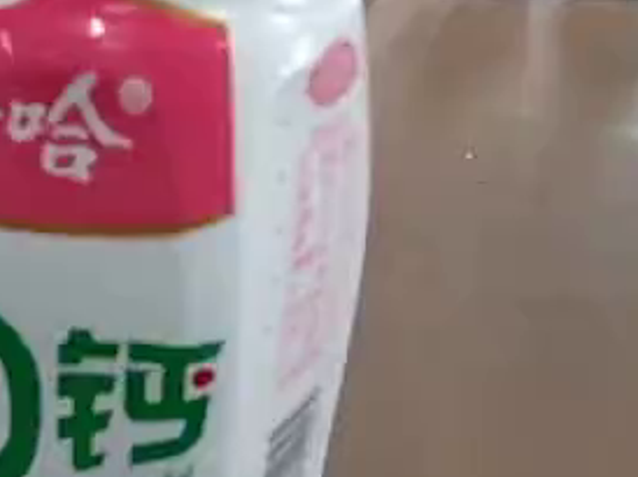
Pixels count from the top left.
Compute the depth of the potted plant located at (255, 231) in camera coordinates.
I'd need a view that shows the potted plant, and this one doesn't.
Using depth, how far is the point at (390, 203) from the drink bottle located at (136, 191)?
roughly 34.5 cm
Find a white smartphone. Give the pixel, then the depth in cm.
This photo doesn't show any white smartphone.
